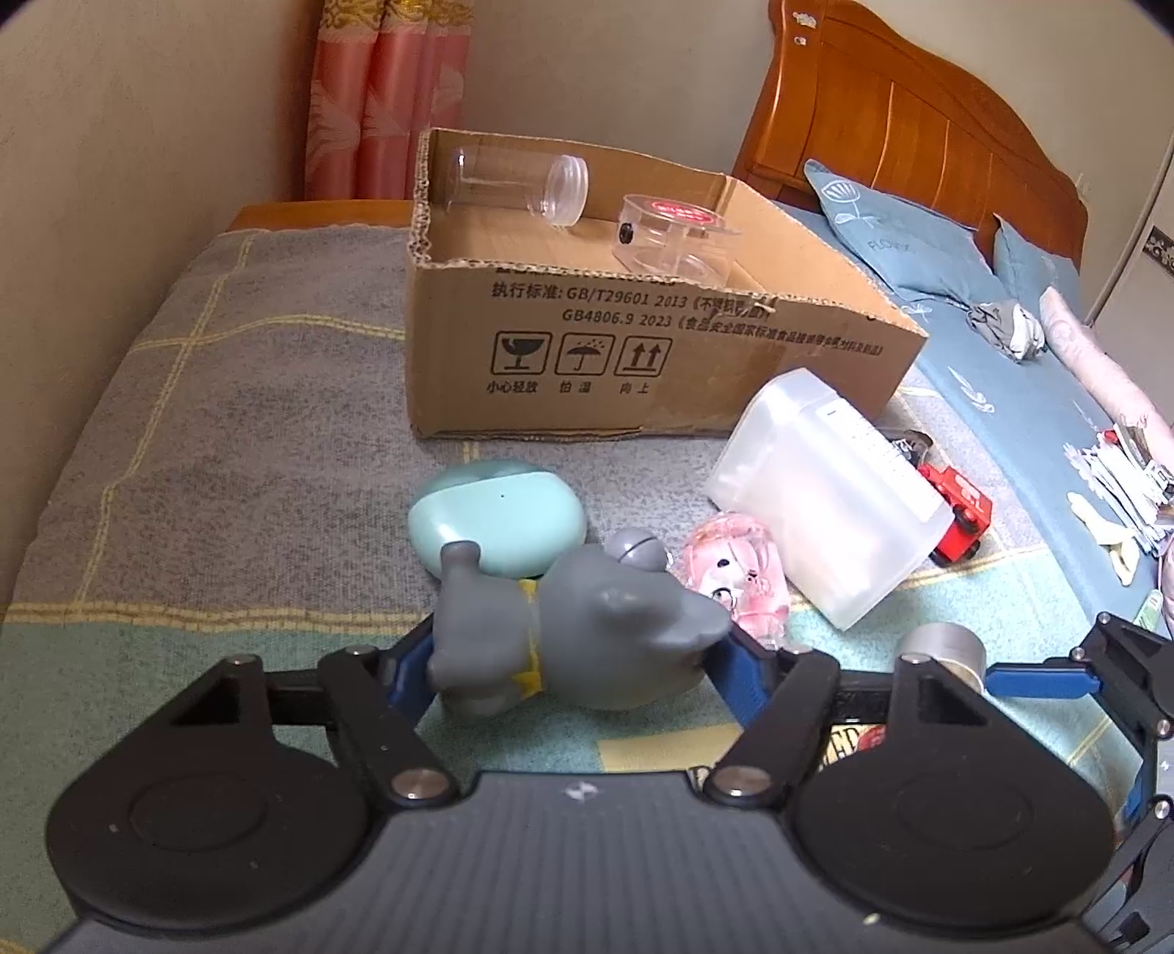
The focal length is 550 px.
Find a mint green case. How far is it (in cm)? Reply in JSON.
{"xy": [500, 514], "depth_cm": 17.1}
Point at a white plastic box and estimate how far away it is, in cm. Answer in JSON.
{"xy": [830, 500], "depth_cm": 17.4}
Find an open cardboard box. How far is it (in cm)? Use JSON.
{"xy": [661, 353], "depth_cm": 20.8}
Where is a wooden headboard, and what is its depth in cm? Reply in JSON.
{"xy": [918, 111], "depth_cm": 100.5}
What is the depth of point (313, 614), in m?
0.153
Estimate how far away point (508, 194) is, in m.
0.350
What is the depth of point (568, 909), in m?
0.041
